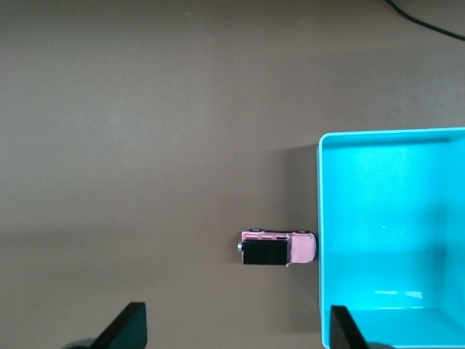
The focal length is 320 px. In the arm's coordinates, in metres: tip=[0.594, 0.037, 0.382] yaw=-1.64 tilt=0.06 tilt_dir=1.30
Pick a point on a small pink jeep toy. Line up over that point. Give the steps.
Small pink jeep toy: at (260, 247)
Where the gripper would land: (266, 207)
Error right in the image ≈ -0.008 m
Error up in the image ≈ -0.058 m
Image right, in the arm's axes = (cos(yaw), sin(yaw)) = (cos(-1.64), sin(-1.64)) = (-0.069, -0.998)
Image up, in the arm's axes = (-sin(yaw), cos(yaw)) = (0.998, -0.069)
Move = error right · image right + error up · image up = -0.008 · (-0.069, -0.998) + (-0.058) · (0.998, -0.069) = (-0.057, 0.012) m
Target = tip + move = (0.594, 0.037) + (-0.057, 0.012) = (0.537, 0.049) m
Distance to move = √((-0.057)² + 0.012²) = 0.058 m
Lined up to begin with (within 0.02 m)? 0.058 ≥ 0.02, so no
